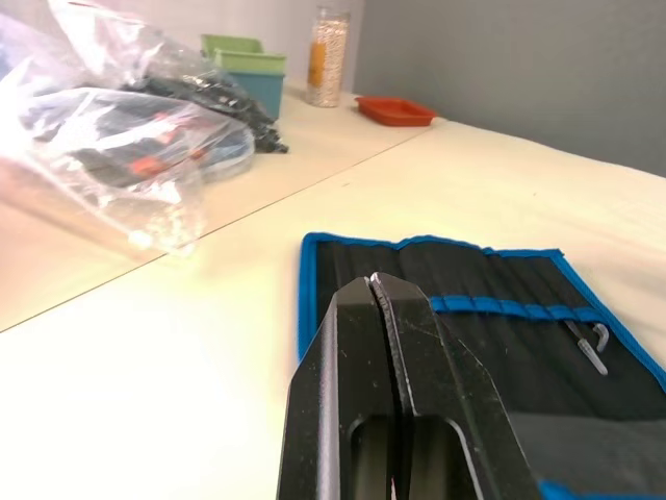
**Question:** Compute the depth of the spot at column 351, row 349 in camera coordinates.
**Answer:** 66 mm

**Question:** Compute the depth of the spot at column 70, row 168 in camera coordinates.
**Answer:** 253 mm

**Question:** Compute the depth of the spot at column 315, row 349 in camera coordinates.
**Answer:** 69 mm

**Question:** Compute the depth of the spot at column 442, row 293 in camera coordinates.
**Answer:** 265 mm

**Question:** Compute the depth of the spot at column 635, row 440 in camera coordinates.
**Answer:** 191 mm

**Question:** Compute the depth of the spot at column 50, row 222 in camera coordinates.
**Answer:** 265 mm

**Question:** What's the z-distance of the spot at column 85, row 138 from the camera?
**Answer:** 265 mm

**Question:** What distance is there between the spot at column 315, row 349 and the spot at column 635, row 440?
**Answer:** 203 mm

